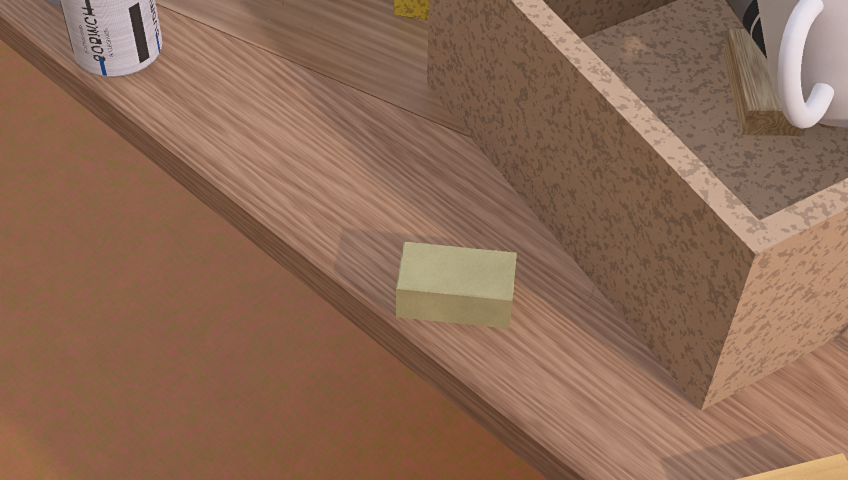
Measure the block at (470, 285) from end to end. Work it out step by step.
Physical size: about 5.7 cm
Endpoints: (398, 279), (512, 290)
Size in pixels = sqrt((512 - 398)^2 + (290 - 279)^2) = 115 px
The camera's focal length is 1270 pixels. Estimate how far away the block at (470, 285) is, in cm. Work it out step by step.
Distance = focal length * physical size / size in pixels = 1270 * 5.7 / 115 = 62.9 cm
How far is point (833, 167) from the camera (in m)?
0.714
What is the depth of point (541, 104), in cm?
63.5
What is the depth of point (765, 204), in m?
0.695
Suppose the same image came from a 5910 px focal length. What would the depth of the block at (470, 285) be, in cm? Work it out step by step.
Distance = focal length * physical size / size in pixels = 5910 * 5.7 / 115 = 292.9 cm
